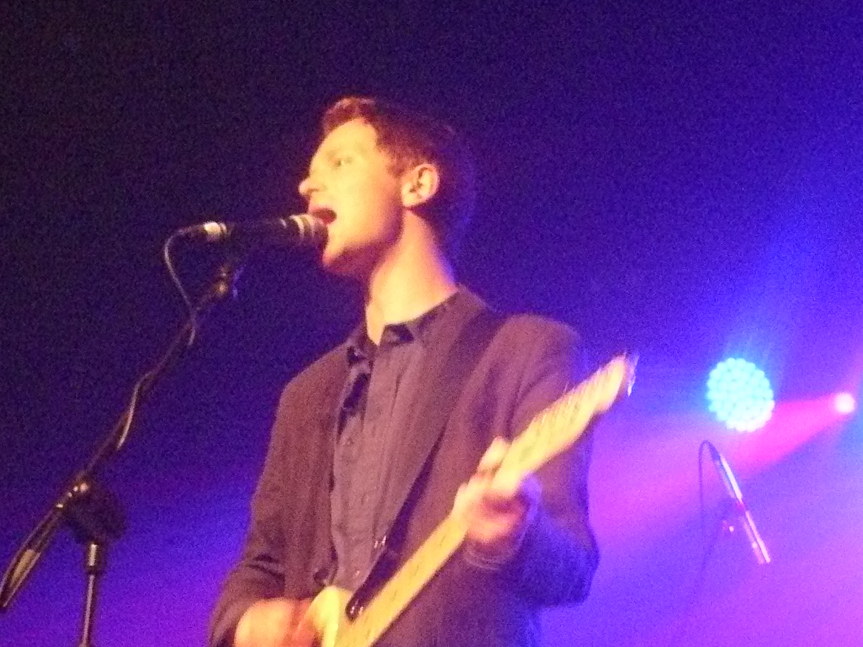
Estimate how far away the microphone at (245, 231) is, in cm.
289.5
